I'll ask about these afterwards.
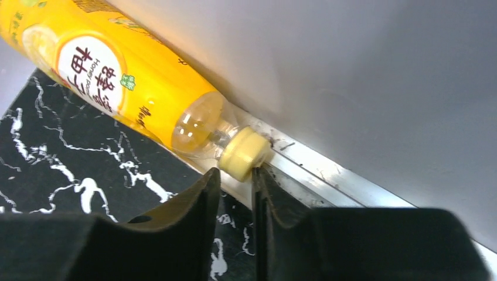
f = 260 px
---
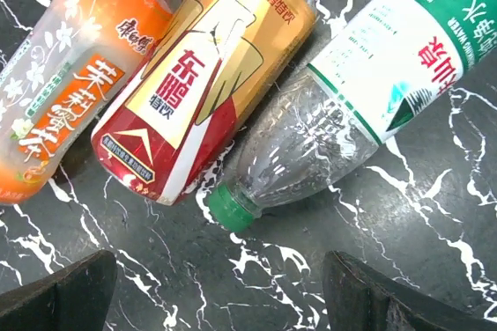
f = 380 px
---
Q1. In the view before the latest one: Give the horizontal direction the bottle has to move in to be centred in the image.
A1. right

